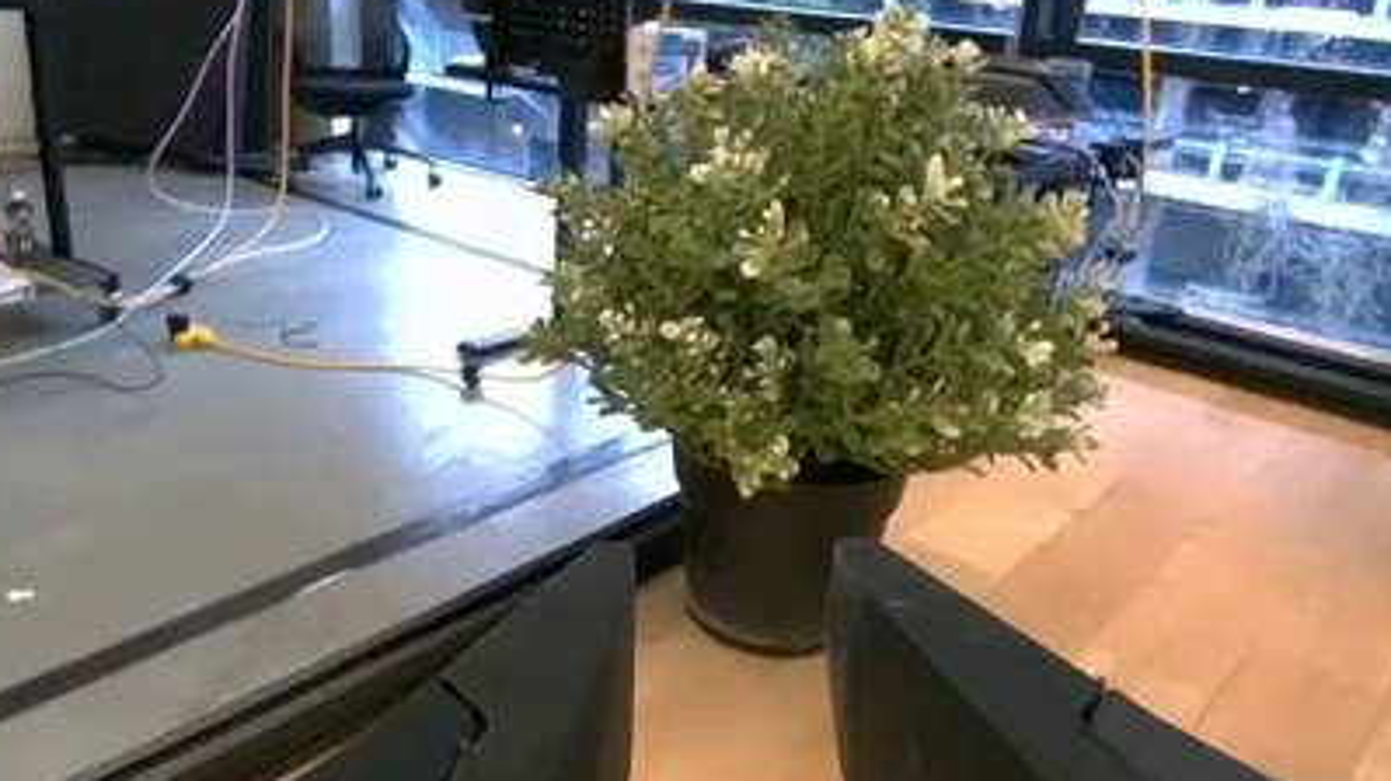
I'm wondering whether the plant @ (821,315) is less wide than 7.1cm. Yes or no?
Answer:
No
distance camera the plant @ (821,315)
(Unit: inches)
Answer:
It's 12.8in away.
